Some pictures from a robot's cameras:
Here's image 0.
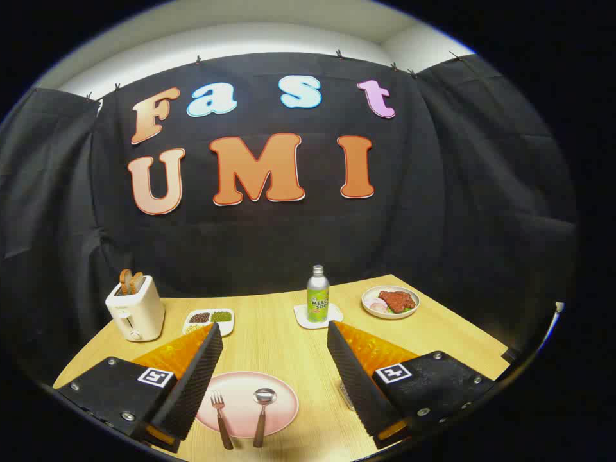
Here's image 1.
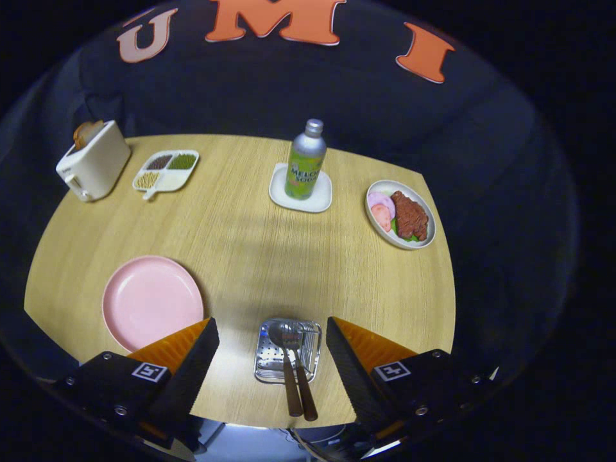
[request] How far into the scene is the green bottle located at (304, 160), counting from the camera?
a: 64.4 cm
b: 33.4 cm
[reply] b
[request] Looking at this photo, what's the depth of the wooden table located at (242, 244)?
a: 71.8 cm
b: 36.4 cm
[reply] b
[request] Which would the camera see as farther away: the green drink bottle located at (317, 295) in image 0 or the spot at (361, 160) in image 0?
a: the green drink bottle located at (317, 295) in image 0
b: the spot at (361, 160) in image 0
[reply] b
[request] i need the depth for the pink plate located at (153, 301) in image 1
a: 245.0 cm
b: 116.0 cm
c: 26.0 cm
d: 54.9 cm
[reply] c
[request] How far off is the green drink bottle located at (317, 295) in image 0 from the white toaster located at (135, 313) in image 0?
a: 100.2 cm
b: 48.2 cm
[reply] b
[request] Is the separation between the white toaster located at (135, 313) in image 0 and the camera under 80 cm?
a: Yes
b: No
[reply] a
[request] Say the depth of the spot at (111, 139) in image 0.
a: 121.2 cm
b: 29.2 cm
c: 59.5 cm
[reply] c
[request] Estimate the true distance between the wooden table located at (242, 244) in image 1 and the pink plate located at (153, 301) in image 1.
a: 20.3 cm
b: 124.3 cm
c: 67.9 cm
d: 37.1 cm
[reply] a
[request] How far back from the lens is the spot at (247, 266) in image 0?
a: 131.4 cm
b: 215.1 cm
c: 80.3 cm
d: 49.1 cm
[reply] c
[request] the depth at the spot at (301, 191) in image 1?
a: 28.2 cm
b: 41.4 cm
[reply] b
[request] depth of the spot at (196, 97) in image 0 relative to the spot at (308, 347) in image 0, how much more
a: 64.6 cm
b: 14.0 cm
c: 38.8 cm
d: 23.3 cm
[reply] d
